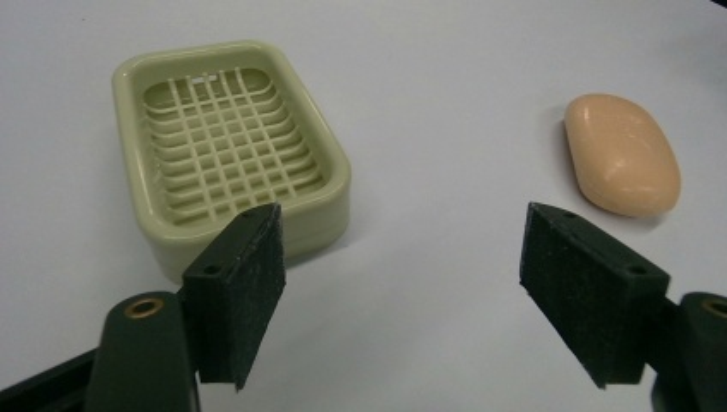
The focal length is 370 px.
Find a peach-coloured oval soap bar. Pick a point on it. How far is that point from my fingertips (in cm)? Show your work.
Where the fingertips would meet: pixel (397, 227), depth ~ 11.2 cm
Peach-coloured oval soap bar: pixel (624, 160), depth ~ 19.4 cm
Ahead = object depth - fingertip depth = 19.4 - 11.2 = 8.2 cm
Right of the fingertips ~ 12.8 cm
Down from the fingertips ~ -3.0 cm
Distance = sqrt(ahead**2 + right**2 + down**2) = sqrt(8.2**2 + 12.8**2 + (-3.0)**2) = 15.5 cm
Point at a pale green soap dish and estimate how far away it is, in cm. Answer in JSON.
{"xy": [234, 150], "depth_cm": 17.6}
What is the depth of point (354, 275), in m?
0.162
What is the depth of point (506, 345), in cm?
15.1
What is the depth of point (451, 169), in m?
0.208
